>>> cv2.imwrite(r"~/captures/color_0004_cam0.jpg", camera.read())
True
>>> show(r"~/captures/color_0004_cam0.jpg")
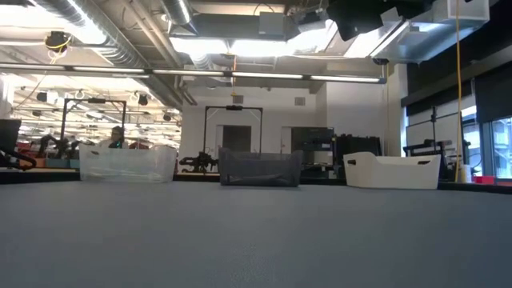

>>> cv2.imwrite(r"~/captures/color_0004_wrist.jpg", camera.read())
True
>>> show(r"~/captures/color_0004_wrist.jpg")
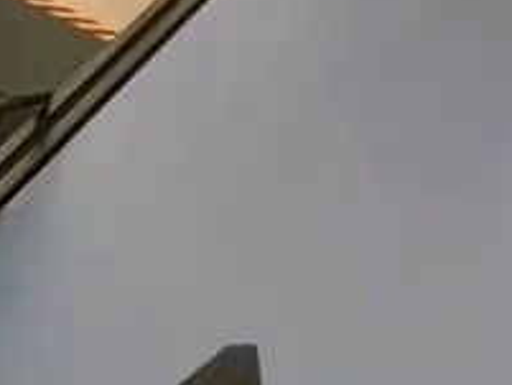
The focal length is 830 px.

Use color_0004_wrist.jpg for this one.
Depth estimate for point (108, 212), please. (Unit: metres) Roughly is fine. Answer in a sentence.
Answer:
It's roughly 0.36 m from the lens.
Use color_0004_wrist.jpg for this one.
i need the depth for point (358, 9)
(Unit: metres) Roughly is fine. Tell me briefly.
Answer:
0.46 m, roughly.
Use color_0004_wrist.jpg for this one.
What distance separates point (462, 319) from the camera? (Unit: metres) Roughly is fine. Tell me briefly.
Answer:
Close to 0.32 m.
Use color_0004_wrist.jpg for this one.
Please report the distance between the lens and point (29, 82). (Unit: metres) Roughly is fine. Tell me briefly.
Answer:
Somewhere near 0.45 m.
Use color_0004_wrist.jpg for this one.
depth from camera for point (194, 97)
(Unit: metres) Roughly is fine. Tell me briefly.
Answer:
0.41 m.
